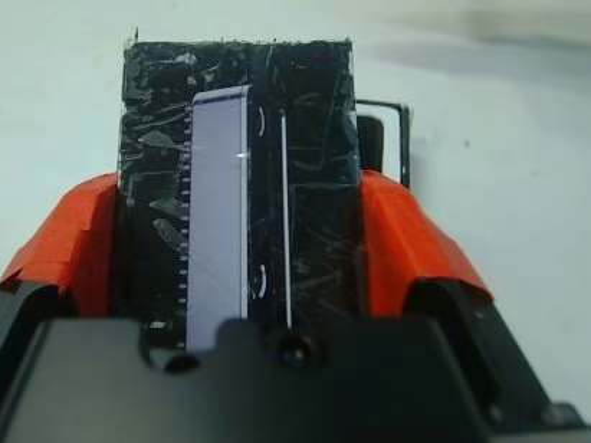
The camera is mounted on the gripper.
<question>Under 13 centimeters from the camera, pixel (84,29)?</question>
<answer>No</answer>
